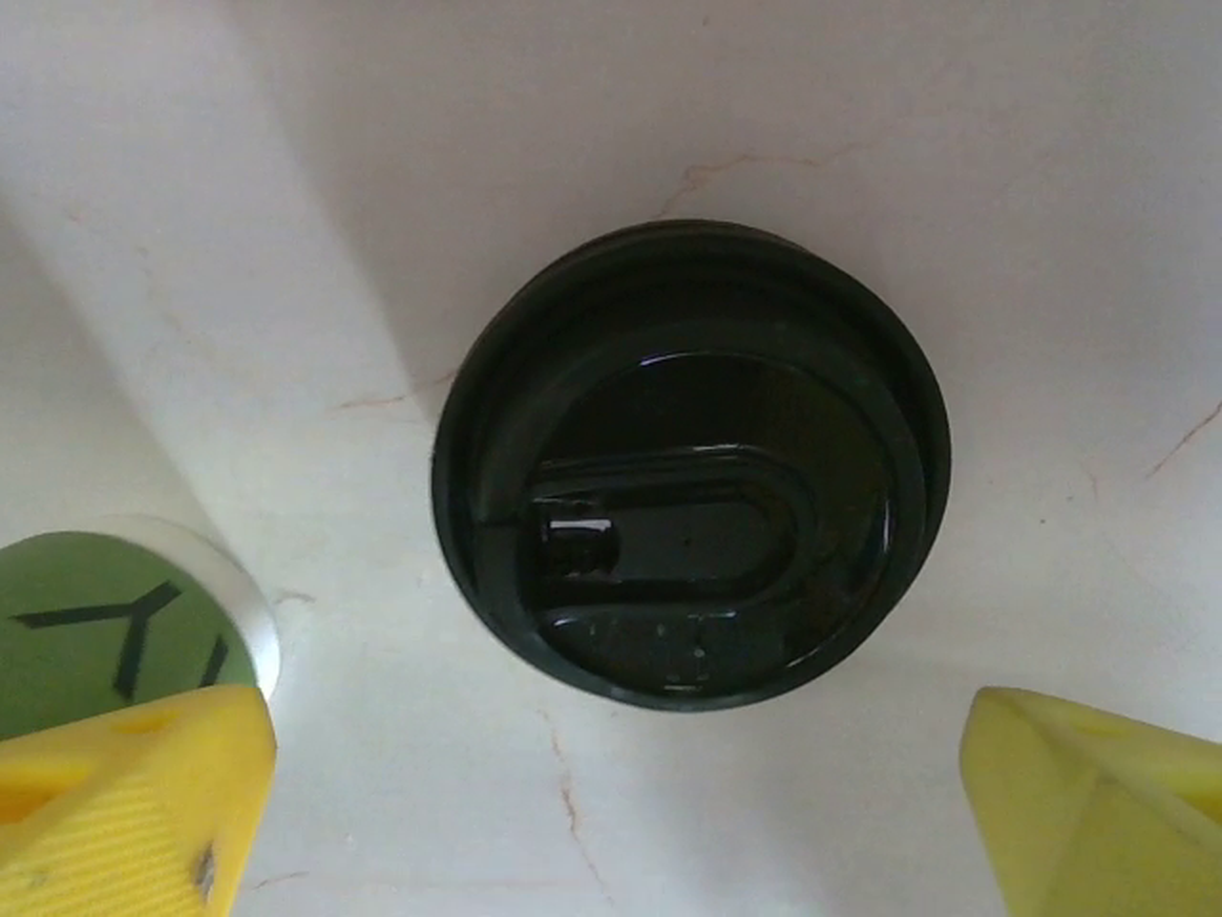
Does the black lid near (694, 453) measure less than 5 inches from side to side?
Yes.
